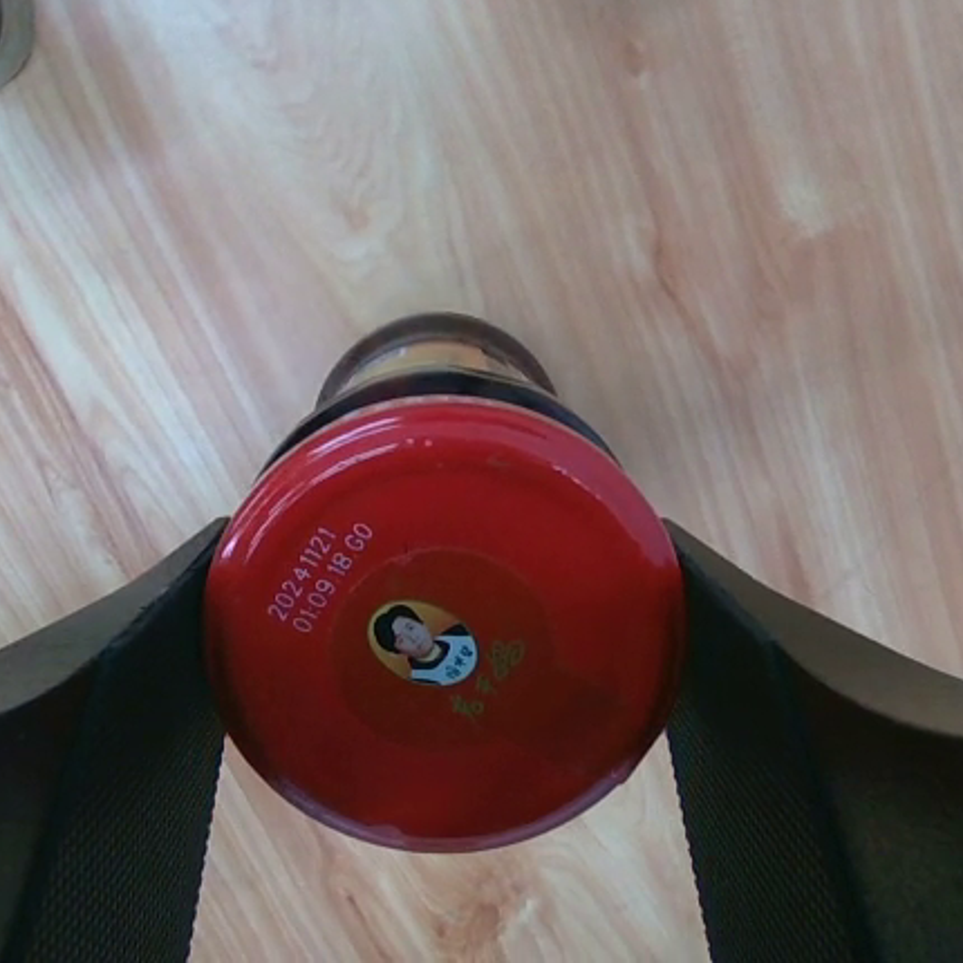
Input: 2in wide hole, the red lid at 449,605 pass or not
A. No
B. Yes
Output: A. No
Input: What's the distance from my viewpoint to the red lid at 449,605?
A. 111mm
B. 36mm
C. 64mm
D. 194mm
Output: A. 111mm
